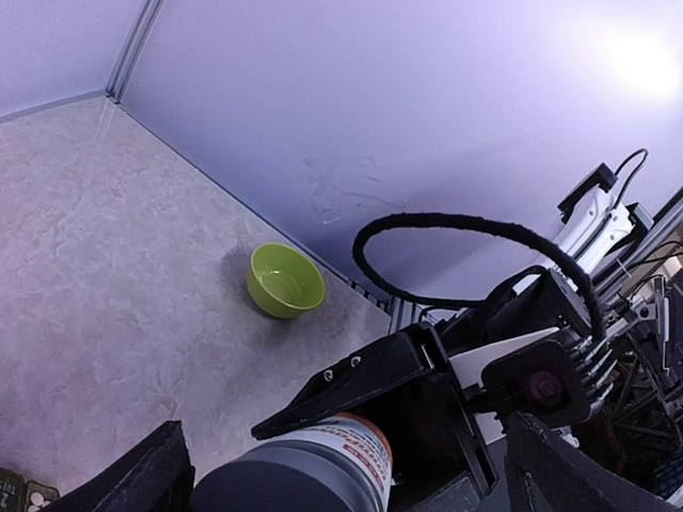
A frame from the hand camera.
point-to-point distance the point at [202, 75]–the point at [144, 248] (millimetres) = 380
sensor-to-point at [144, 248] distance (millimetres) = 439
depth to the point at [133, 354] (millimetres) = 338
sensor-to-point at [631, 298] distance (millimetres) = 658
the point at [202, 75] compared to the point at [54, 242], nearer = point at [54, 242]
